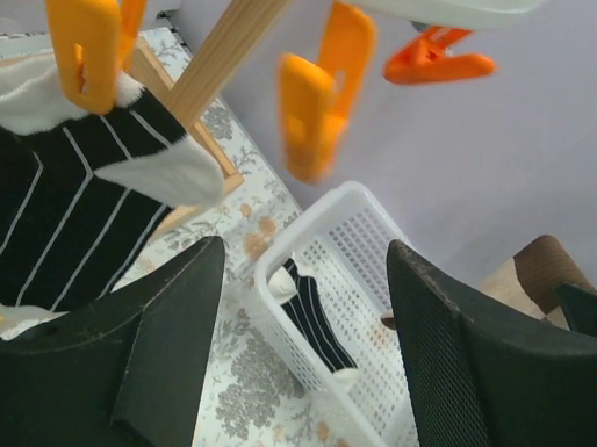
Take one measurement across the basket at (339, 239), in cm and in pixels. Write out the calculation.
True size ≈ 30.1 cm
Edges: (320, 198), (338, 433)
Apparent size = √((338 − 320)² + (433 − 198)²) = 236 px
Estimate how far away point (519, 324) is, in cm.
7.8
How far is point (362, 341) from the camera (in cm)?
66.7
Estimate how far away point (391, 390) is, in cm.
66.0
